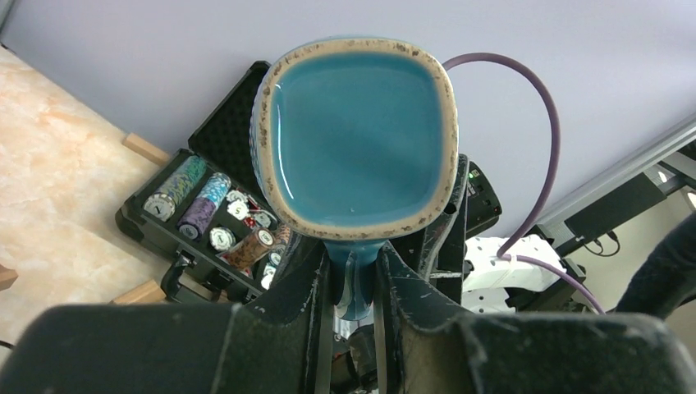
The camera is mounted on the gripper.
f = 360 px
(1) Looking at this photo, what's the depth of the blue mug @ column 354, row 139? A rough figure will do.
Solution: roughly 10 centimetres
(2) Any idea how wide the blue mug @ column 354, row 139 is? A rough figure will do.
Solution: roughly 6 centimetres
